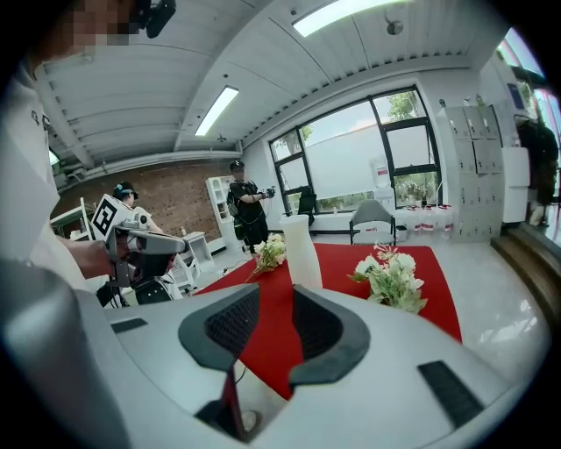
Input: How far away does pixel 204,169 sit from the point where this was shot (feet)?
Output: It's about 10.2 feet away.
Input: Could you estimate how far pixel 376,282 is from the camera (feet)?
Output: The depth is 0.8 feet.
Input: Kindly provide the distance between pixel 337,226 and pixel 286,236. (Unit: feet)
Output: ~8.4 feet
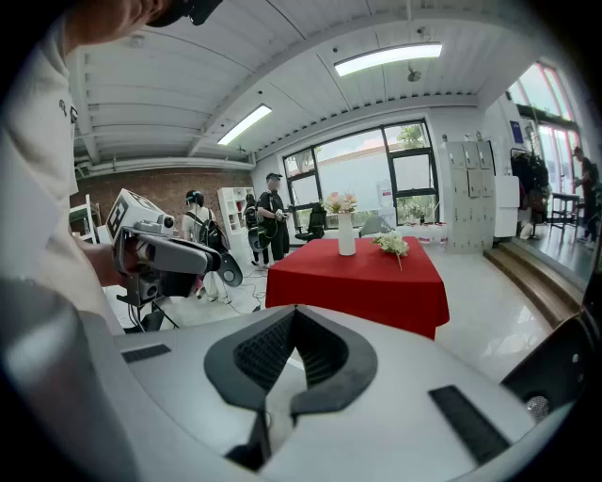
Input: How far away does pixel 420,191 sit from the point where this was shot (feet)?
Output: It's about 7.7 feet away.
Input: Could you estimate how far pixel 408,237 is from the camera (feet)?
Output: The depth is 2.8 feet.
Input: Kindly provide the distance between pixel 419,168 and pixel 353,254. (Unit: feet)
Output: ~9.9 feet
